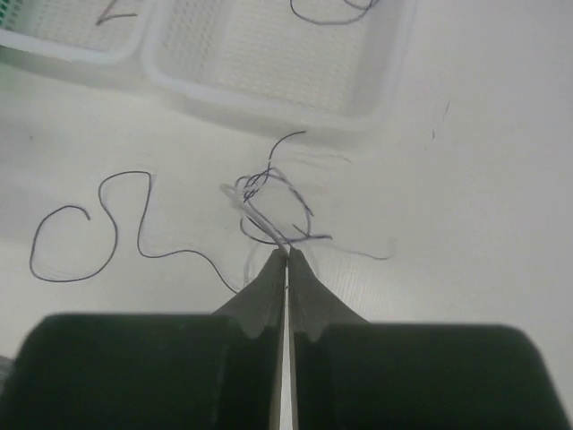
camera-to-surface at (x=346, y=98) distance = 48.2 centimeters
the surface at (x=310, y=244) depth (from camera) = 44.8 centimeters
distance between the surface at (x=403, y=161) and the surface at (x=346, y=98) = 11.7 centimeters
foreground pick, the surface at (x=403, y=161) vs the surface at (x=244, y=107) = The surface at (x=244, y=107)
the surface at (x=530, y=308) distance from viewpoint = 43.5 centimeters
